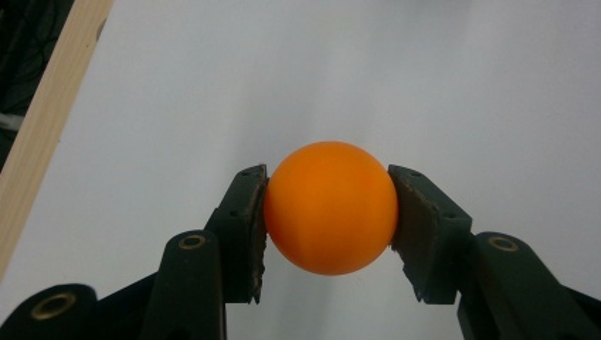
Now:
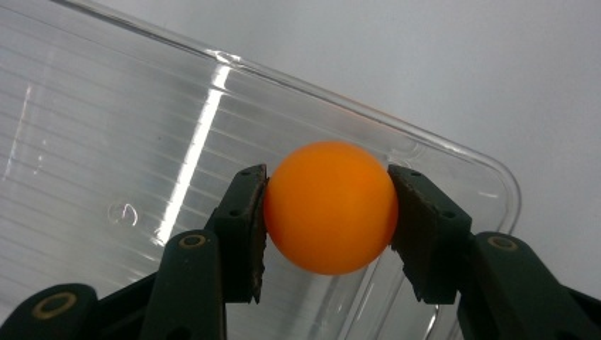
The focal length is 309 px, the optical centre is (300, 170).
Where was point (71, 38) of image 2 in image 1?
out of view
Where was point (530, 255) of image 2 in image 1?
on the gripper
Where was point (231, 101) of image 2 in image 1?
out of view
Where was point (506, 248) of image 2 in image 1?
on the gripper
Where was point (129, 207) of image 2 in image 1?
out of view
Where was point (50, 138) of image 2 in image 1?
out of view
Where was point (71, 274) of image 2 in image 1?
out of view
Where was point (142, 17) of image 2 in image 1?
out of view
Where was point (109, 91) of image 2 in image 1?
out of view
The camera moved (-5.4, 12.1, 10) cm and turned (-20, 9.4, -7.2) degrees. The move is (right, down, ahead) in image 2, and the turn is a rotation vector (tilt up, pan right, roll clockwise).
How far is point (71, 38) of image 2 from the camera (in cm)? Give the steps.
Match in image 1: out of view, so can't triangulate
Depth by eye ~ 15.4 cm
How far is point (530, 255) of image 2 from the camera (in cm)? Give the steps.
Match in image 1: it moves with the camera, so can't triangulate
Depth by eye ~ 6.3 cm
